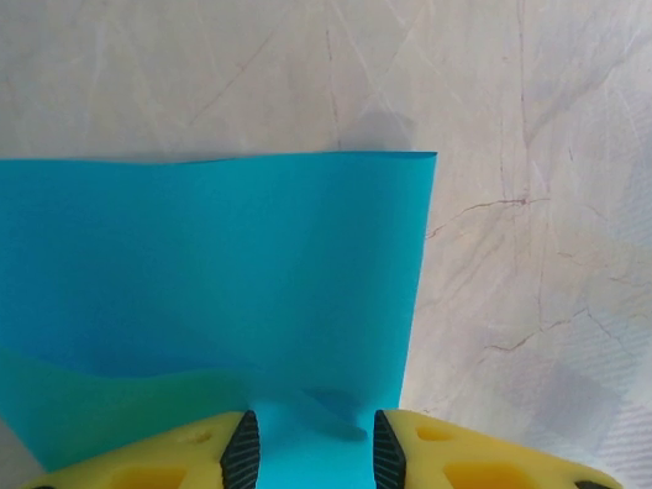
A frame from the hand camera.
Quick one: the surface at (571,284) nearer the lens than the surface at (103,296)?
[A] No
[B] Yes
A
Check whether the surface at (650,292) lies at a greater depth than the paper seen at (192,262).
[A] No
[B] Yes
B
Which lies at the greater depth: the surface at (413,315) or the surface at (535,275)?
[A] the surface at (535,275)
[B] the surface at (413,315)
A
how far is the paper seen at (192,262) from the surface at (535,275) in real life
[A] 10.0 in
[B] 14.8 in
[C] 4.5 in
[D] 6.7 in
C
